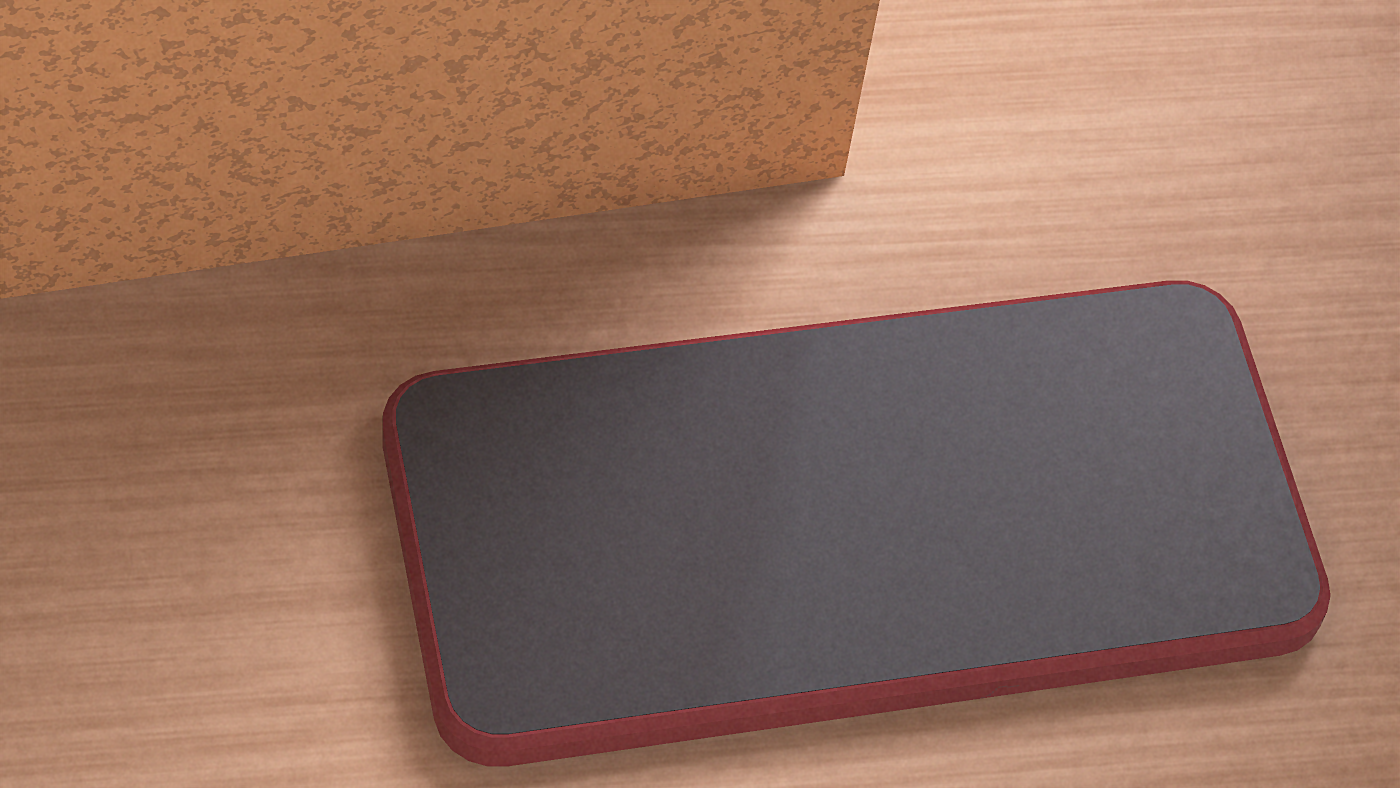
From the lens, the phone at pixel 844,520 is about 582 mm away.
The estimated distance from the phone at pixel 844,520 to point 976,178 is 78 mm.
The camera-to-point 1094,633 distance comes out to 575 mm.
